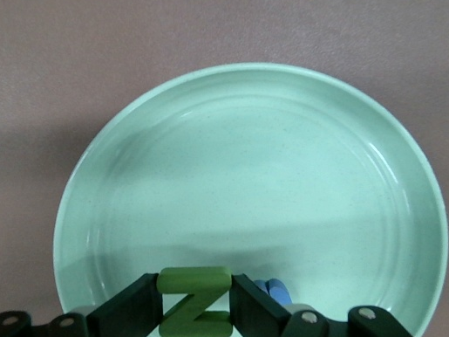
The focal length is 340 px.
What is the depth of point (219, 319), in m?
0.142
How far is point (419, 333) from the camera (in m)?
0.174
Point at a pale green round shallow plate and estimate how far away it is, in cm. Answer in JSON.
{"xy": [263, 170], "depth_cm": 18.2}
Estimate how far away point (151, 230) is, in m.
0.187
